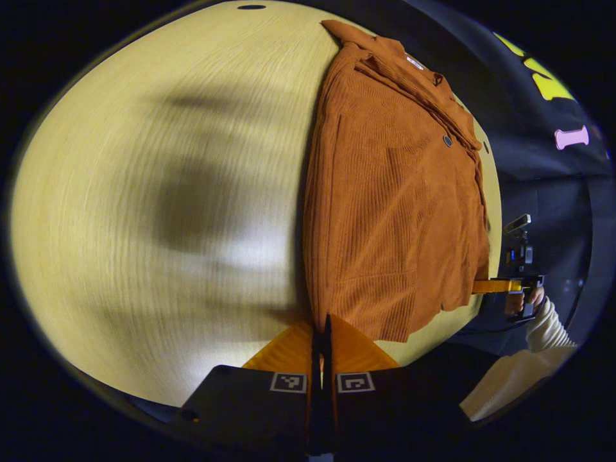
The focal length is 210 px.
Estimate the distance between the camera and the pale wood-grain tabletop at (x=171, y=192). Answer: Its depth is about 111 millimeters.
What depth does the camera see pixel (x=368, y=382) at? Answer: Roughly 58 millimeters.
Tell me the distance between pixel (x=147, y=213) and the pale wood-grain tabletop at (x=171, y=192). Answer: Just about 23 millimeters.
